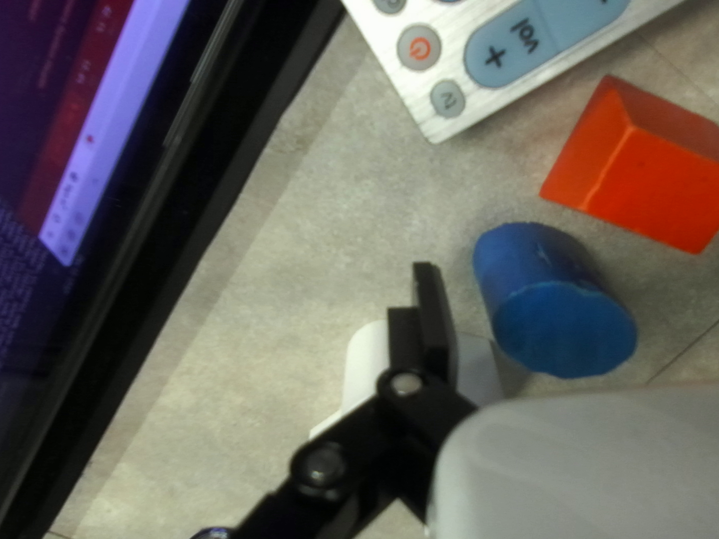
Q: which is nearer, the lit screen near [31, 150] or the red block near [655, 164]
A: the red block
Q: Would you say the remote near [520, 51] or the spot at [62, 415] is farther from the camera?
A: the spot at [62, 415]
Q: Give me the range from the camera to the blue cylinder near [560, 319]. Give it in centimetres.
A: approx. 15 centimeters
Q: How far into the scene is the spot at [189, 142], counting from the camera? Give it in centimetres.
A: approx. 14 centimeters
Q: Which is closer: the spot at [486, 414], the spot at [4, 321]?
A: the spot at [486, 414]
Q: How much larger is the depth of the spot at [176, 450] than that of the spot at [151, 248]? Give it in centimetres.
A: approx. 6 centimeters
